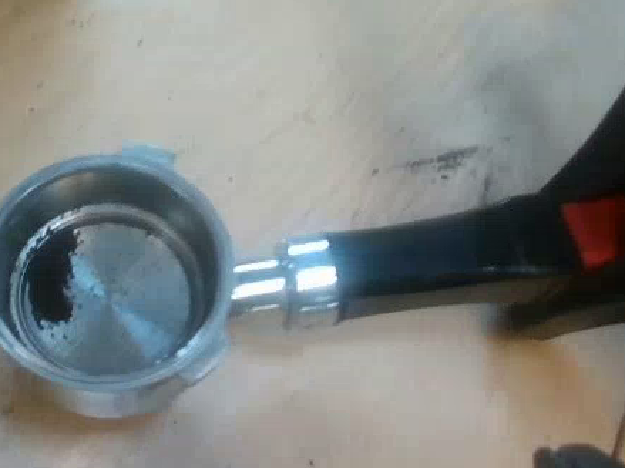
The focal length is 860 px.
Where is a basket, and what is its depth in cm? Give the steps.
Pixel: (98, 185)
Edge pixels: (16, 363), (205, 197)
Size in the image = √((205 − 16)² + (363 − 197)²) = 252 px
Physical size ≈ 6.2 cm
Depth = focal length × physical size ÷ size in the image = 860 × 6.2 ÷ 252 = 21.2 cm
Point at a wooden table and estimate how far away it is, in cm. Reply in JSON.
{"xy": [328, 86], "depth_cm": 30.5}
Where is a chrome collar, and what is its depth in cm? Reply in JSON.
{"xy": [306, 282], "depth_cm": 23.6}
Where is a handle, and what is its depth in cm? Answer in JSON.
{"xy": [442, 255], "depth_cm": 23.9}
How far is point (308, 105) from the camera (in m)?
0.30
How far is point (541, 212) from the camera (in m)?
0.25
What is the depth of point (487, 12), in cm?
34.7
